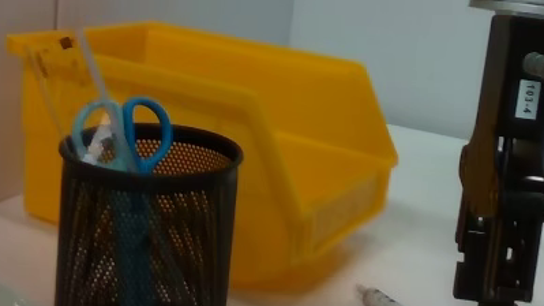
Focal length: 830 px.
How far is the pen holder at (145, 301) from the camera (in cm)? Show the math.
Real size ≈ 7.5 cm
Opposite edges: (57, 260), (228, 266)
Apparent size = √((228 − 57)² + (266 − 260)²) = 171 px
Distance = focal length × real size ÷ apparent size = 830 × 7.5 ÷ 171 = 36.4 cm
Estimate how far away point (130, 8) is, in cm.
66.3
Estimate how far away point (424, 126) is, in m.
0.906
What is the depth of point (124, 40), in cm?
60.3
